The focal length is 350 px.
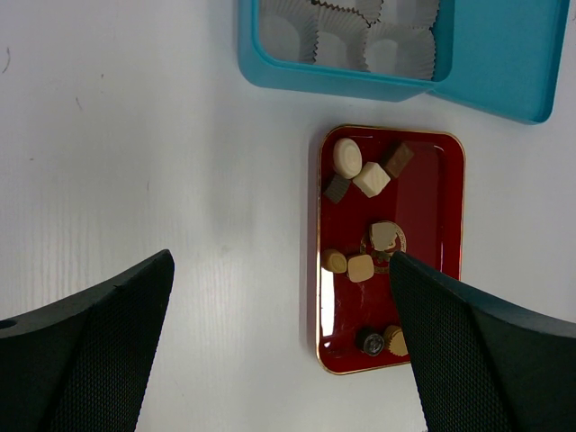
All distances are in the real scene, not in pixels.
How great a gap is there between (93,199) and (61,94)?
0.08 meters

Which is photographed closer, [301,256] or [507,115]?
[301,256]

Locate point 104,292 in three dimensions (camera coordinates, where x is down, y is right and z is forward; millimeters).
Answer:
(21, -52, 99)

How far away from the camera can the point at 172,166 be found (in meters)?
0.30

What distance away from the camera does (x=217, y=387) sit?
322mm

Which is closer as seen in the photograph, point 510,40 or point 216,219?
point 216,219

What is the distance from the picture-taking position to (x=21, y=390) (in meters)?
0.06

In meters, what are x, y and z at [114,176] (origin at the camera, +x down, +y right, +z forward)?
(-0.033, -0.142, 0.286)

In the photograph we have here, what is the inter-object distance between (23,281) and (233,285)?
0.16 meters

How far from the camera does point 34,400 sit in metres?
0.07

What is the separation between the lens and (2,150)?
0.26 m

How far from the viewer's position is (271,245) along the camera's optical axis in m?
0.33

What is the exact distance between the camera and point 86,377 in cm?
8.4

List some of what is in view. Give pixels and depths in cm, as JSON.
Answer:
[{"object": "red tray", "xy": [432, 207], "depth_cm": 38.2}]

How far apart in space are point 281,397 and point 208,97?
28.9 centimetres

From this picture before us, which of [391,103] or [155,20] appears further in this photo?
[391,103]

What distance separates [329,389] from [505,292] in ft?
0.81

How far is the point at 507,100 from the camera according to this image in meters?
0.40
